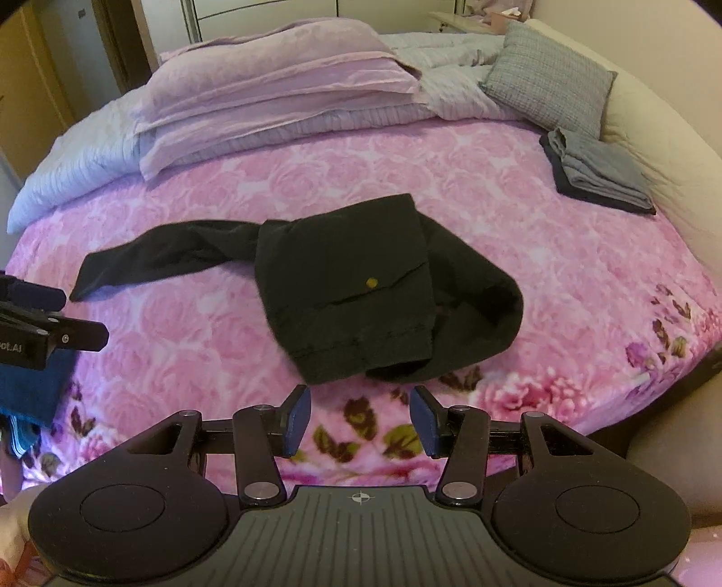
Taking depth into account, the surface at (166,273) and the surface at (434,368) are 51 cm apart.
Measured from the camera, the closer of the surface at (574,442) and the surface at (458,36) is the surface at (574,442).
The surface at (528,401) sits 43 cm from the camera.
Checking the surface at (538,181) against the surface at (166,273), the one with less depth is the surface at (166,273).
The straight-line distance between the surface at (574,442) and the surface at (538,181) is 84 cm.
